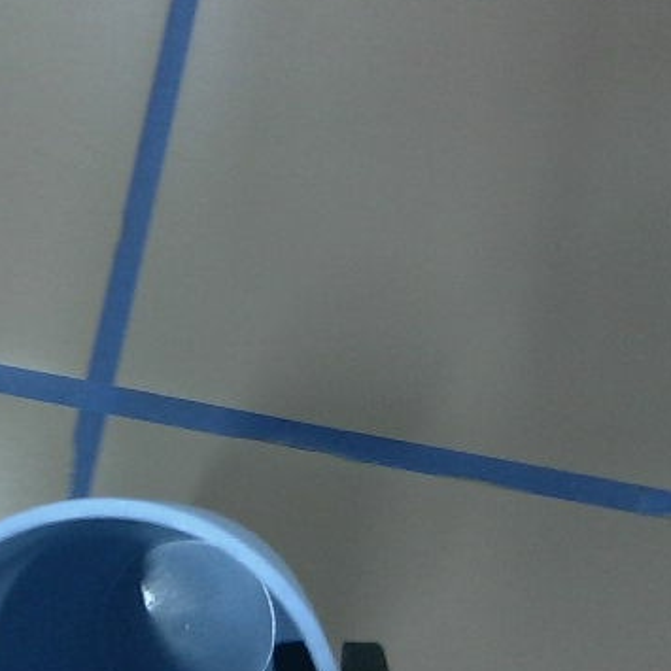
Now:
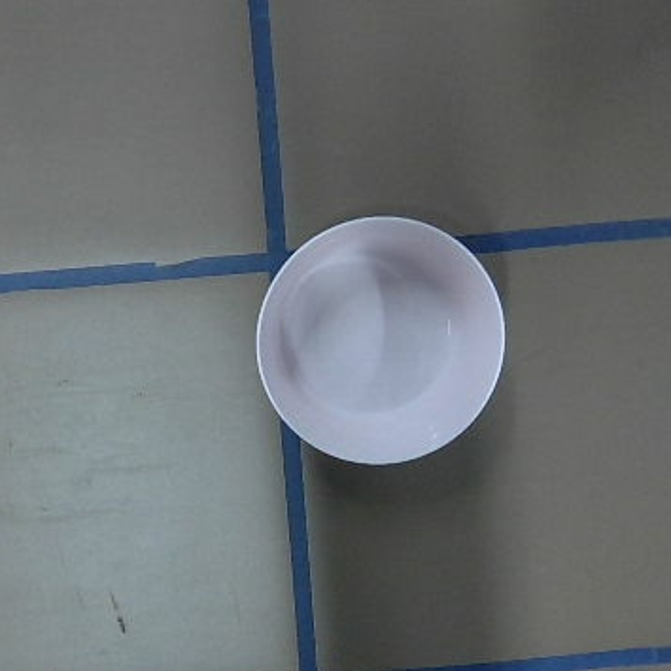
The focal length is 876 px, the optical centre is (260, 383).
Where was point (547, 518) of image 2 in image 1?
out of view
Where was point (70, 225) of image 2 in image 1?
out of view
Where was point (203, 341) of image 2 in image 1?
out of view
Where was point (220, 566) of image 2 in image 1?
out of view
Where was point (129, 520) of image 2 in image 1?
out of view
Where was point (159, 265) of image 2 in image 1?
out of view
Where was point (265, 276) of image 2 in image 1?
out of view
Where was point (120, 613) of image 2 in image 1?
out of view
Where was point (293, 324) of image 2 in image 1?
out of view
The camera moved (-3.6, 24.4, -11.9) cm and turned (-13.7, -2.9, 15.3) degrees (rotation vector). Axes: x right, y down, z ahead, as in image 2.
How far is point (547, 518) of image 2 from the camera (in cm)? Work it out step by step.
Match in image 1: out of view, so can't triangulate
Depth: about 48.3 cm
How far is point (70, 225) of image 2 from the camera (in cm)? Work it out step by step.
Match in image 1: out of view, so can't triangulate
Depth: about 45.6 cm
